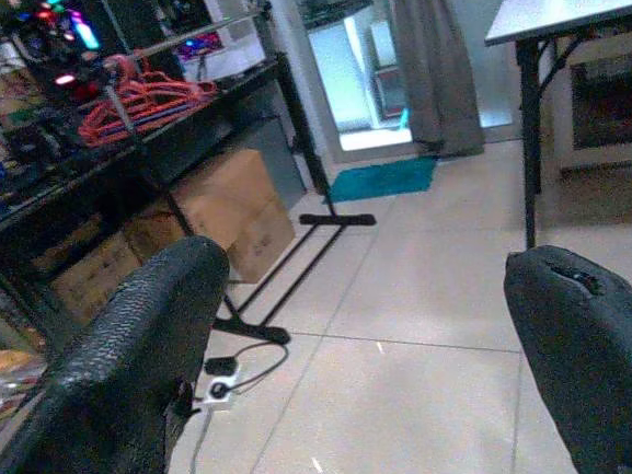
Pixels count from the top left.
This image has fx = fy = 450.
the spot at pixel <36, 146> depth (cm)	127
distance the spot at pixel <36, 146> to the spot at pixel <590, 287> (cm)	148
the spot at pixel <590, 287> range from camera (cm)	7
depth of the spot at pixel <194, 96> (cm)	112
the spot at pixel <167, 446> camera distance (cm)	7
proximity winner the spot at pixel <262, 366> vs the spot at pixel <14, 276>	spot at pixel <14, 276>
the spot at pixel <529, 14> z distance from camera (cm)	94
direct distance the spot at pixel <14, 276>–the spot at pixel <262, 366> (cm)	65
